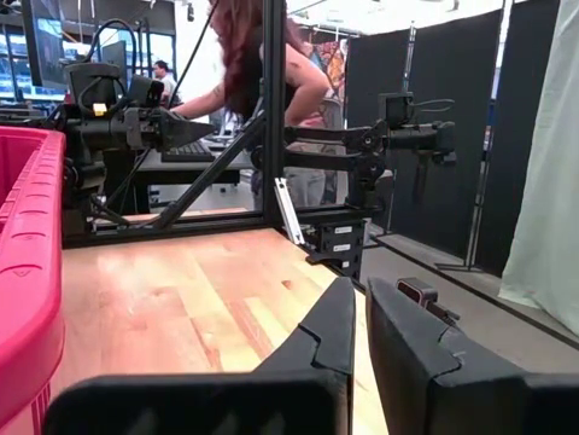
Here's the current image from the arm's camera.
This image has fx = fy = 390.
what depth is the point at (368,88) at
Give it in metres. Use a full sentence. The estimated depth of the point at (368,88) from the camera is 3.40 metres.
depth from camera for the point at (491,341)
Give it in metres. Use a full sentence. The distance from the camera to the point at (491,341) is 1.91 metres.
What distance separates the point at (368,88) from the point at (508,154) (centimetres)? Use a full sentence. The distance separating the point at (368,88) and the point at (508,154) is roughly 144 centimetres.
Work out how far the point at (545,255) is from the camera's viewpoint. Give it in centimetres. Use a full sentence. The point at (545,255) is at a depth of 206 centimetres.
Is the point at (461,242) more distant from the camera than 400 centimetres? no
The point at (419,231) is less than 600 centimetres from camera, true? yes
